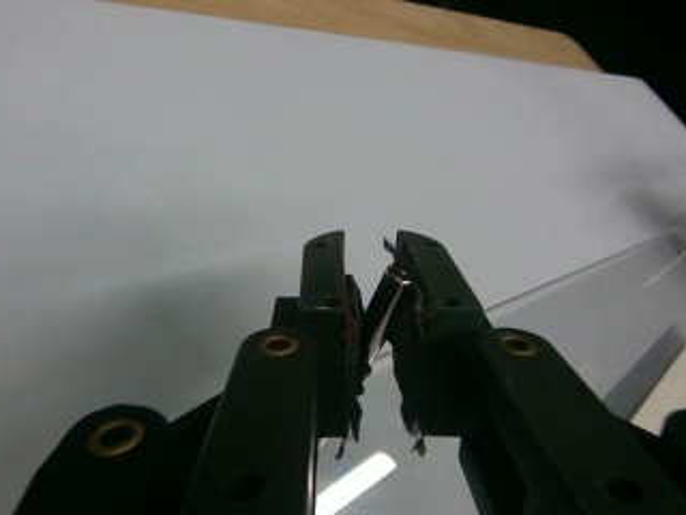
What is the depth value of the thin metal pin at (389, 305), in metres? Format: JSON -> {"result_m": 0.088}
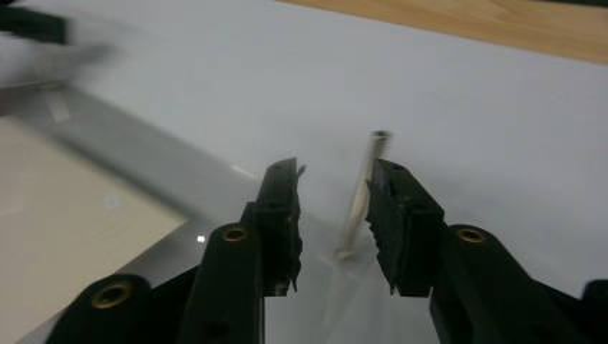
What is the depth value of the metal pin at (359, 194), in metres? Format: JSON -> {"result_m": 0.175}
